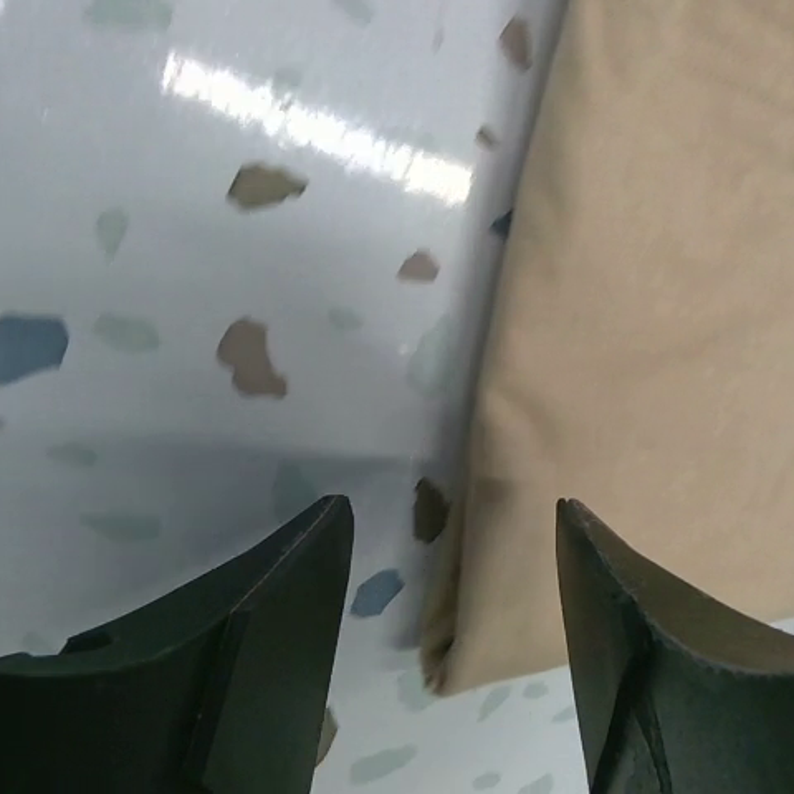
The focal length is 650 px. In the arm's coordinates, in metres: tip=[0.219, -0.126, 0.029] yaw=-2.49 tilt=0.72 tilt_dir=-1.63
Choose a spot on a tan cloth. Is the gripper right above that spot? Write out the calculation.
Tan cloth: pixel (761, 182)
Spot straight below the gripper: (412, 473)
Error right in the picture ≈ 0.121 m
Error up in the picture ≈ 0.073 m
Picture right, in the arm's axes = (cos(yaw), sin(yaw)) = (cos(-2.49), sin(-2.49)) = (-0.795, -0.606)
Picture up, in the arm's axes = (-sin(yaw), cos(yaw)) = (0.606, -0.795)
Move = error right × picture right + error up × picture up = 0.121 × (-0.795, -0.606) + 0.073 × (0.606, -0.795) = (-0.052, -0.131) m
Goal = tip + move = (0.219, -0.126) + (-0.052, -0.131) = (0.167, -0.257) m
Length of the move = √((-0.052)² + (-0.131)²) = 0.141 m
Lined up (within 0.02 m)? 0.141 ≥ 0.02, so no
